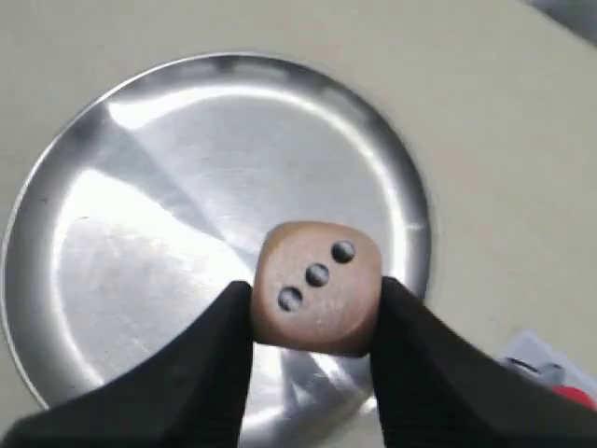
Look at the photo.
- How far is the spot at (75,47) from me, looking through this camera?
- 32.9 cm
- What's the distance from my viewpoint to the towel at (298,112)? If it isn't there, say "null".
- null
- Where in the image can you see a die? If it isn't there, say "null".
- (317,290)
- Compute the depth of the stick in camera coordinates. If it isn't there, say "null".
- null
- How far away from the viewer does the spot at (525,246) sit?
- 29.9 cm
- Please tell me the depth of the steel plate at (141,234) as seen from the camera. If it isn't there, say "null".
- 28.7 cm
